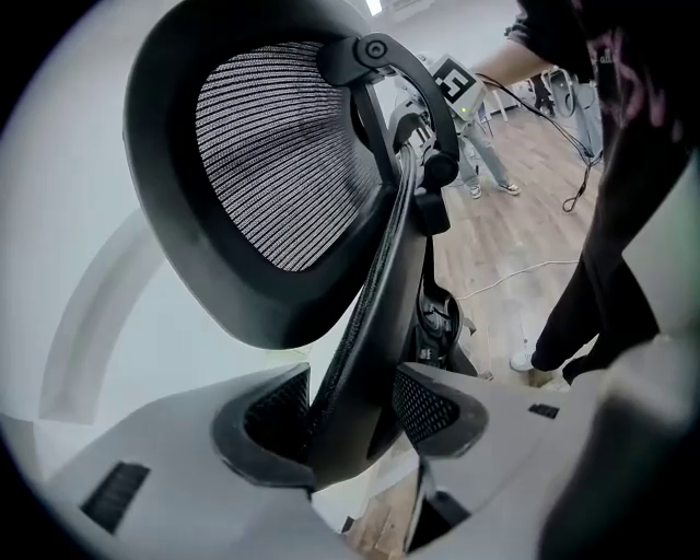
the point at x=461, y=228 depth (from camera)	1318 millimetres
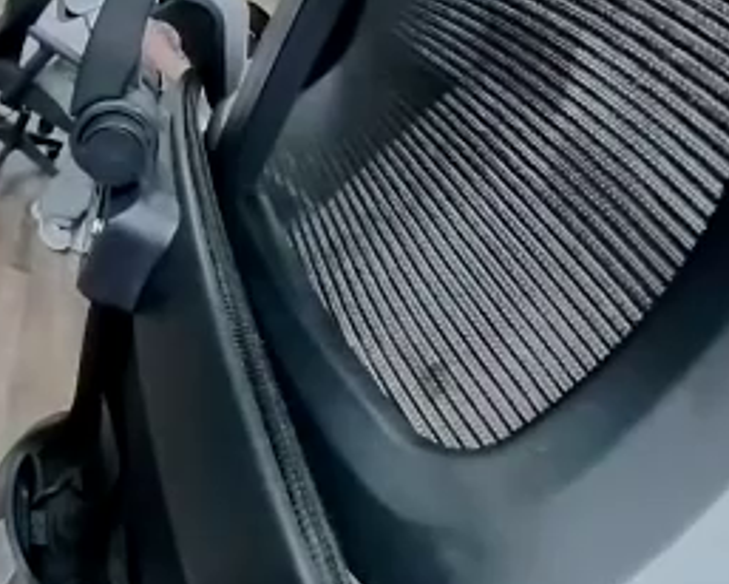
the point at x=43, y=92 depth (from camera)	1370 millimetres
